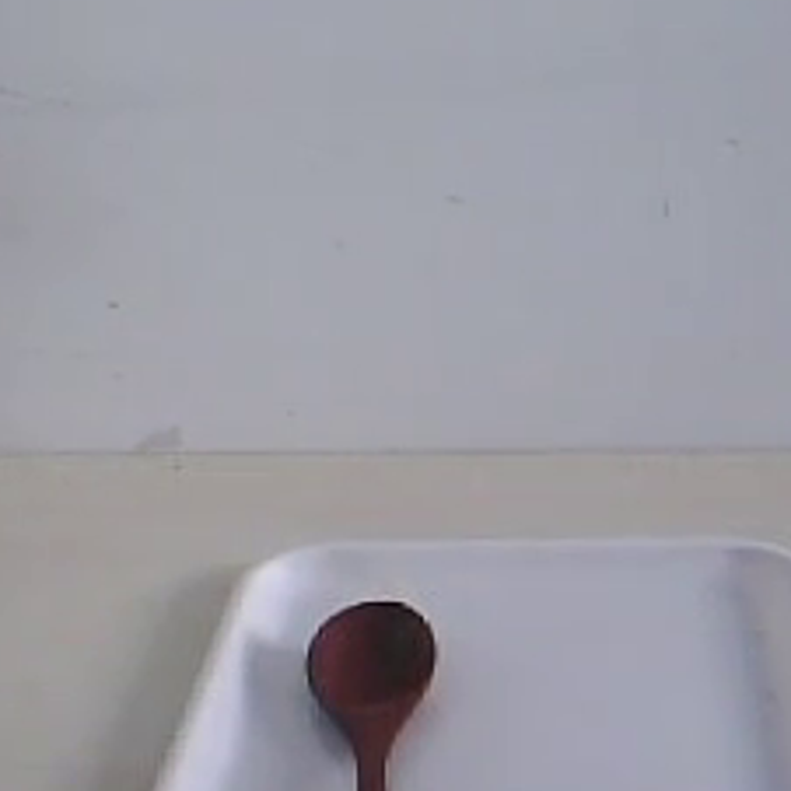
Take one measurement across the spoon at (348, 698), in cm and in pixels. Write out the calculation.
True size: about 3.2 cm
Opposite edges: (308, 686), (408, 717)
Size in the image = sqrt((408 - 308)^2 + (717 - 686)^2) = 105 px
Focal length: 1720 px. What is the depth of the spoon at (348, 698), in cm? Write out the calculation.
Depth = focal length * true size / size in the image = 1720 * 3.2 / 105 = 52.4 cm
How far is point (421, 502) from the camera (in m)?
0.67
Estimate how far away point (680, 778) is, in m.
0.49
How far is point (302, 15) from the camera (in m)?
0.62
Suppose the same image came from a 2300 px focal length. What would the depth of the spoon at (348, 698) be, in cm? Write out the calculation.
Depth = focal length * true size / size in the image = 2300 * 3.2 / 105 = 70.1 cm
